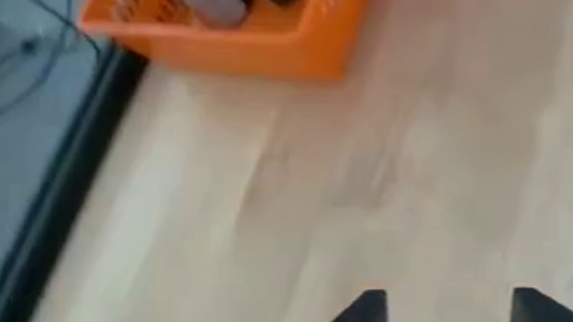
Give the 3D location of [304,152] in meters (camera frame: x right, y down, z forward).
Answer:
(0.010, -0.004, 0.307)

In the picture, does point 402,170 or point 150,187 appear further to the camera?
point 150,187

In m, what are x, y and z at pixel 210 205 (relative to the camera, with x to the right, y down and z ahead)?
(-0.039, 0.024, 0.324)

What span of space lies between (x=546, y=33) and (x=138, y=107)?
0.25 meters

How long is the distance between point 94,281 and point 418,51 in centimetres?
21.7

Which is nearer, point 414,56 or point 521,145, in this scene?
point 521,145

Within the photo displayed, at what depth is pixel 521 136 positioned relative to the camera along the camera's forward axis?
25.0 centimetres

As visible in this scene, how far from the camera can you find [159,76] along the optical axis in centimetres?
38.8

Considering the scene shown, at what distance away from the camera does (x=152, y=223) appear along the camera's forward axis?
340mm

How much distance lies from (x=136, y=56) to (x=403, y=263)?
22.8 cm

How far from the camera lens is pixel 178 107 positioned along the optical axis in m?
0.37

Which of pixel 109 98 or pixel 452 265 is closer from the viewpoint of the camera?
pixel 452 265

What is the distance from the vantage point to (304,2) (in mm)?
349

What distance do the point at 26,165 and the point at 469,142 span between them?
1.83 m

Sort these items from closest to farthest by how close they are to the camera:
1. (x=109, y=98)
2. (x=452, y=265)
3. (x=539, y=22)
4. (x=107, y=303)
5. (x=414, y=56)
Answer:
(x=452, y=265) → (x=539, y=22) → (x=414, y=56) → (x=107, y=303) → (x=109, y=98)

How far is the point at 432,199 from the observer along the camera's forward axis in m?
0.26

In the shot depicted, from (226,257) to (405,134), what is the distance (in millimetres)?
110

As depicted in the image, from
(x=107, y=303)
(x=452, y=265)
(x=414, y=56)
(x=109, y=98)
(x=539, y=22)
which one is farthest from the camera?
(x=109, y=98)

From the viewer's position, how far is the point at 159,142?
1.193 ft

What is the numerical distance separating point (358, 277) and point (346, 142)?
71mm

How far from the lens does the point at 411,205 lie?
26.3 cm

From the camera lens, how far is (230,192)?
1.052 feet

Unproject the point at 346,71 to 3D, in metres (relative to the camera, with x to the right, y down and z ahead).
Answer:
(0.033, -0.047, 0.316)
